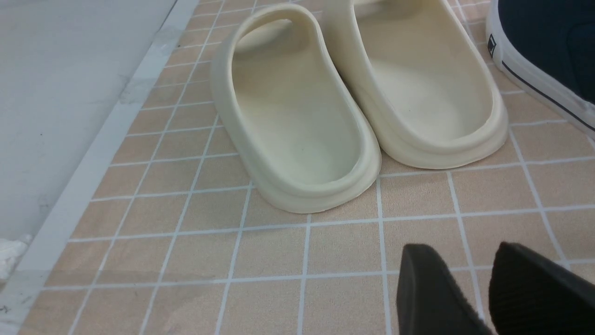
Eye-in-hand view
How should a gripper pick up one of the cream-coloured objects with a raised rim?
Pinch its raised rim gently and lift it straight up.

the depth at the point seen at (301,120)?
37.5 cm.

Relative to the camera, is the tiled tabletop seen at (278,242) nearer than pixel (217,78)? Yes or no?
Yes.

If you measured straight from pixel (290,129) to the tiled tabletop seen at (278,242) with a ruler, what would you get?
11.2 cm.

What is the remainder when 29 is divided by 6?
Five

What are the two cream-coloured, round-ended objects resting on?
A tiled surface

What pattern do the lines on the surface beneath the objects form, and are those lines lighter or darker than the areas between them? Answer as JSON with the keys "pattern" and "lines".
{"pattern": "grid", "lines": "lighter"}

